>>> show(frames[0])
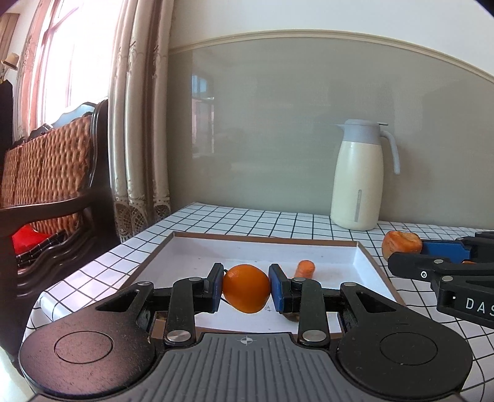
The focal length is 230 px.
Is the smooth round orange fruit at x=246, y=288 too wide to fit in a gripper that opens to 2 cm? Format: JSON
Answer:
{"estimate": true}
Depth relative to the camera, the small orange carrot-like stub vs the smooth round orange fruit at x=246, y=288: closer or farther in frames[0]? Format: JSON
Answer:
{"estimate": "farther"}
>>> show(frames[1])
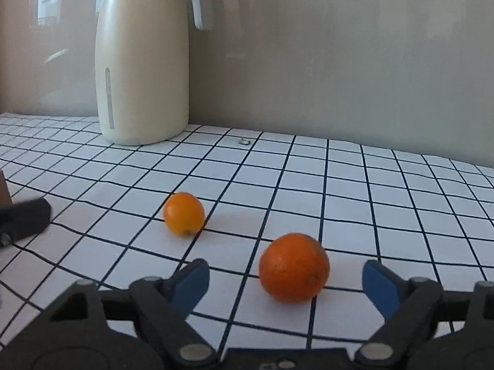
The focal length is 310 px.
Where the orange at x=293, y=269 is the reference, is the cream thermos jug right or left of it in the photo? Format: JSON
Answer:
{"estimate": "left"}
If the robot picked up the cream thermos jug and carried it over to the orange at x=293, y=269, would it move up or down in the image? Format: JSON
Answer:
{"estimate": "down"}
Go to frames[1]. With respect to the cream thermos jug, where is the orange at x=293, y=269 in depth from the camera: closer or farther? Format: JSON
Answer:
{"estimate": "closer"}
